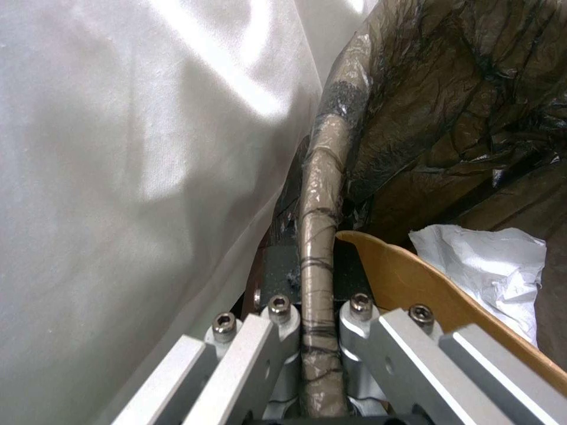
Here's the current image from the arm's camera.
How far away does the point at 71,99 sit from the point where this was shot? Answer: Approximately 13.5 centimeters.
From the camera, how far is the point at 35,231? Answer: The depth is 14.6 centimeters.
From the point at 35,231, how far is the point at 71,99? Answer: Approximately 5.5 centimeters.
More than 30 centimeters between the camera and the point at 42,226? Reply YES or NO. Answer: NO
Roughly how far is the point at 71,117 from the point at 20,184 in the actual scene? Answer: approx 3.8 centimeters
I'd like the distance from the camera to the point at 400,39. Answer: About 15.7 centimeters.
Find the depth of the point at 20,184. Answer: It's 14.2 centimeters away.
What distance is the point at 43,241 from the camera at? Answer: Approximately 14.8 centimeters.
